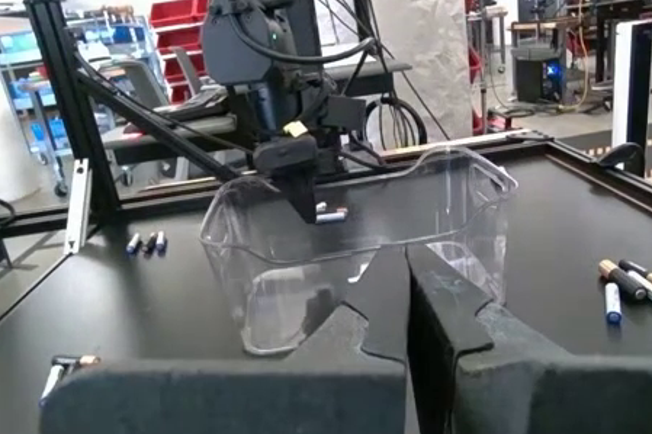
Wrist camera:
Query: Looking at this frame, should the TCP go left to align with the white blue-tipped battery at column 612, row 291? Yes or no?
Result: No.
Query: How far ahead of the fingertips is the white blue-tipped battery at column 612, row 291, measured along the gripper's pointing direction?
Result: Around 0.231 metres forward.
Query: Vertical offset of the white blue-tipped battery at column 612, row 291 w.r.t. gripper axis, end-effector frame.
Result: It's 0.158 metres down.
